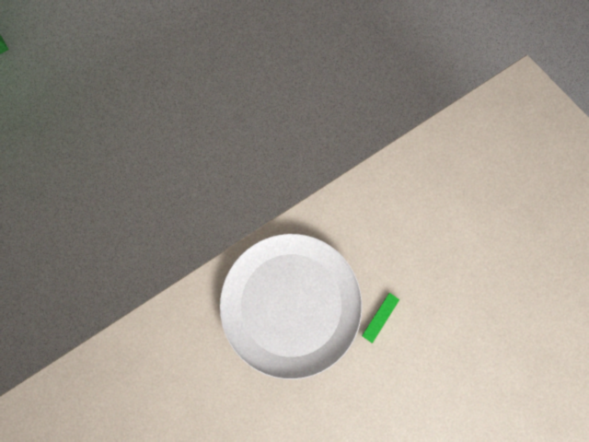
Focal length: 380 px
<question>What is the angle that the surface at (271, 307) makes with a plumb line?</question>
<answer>about 90°</answer>
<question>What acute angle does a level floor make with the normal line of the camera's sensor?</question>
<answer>about 75°</answer>
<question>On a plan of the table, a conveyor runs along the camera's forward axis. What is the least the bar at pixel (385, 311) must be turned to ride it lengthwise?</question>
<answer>about 38°</answer>
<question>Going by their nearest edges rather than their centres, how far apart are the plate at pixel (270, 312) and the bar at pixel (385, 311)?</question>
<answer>about 1.4 cm</answer>
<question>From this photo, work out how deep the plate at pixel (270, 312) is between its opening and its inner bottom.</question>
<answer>about 1.3 cm</answer>
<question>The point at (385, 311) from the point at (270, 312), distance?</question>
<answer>about 14.5 cm</answer>
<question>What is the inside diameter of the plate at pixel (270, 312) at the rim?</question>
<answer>about 17.3 cm</answer>
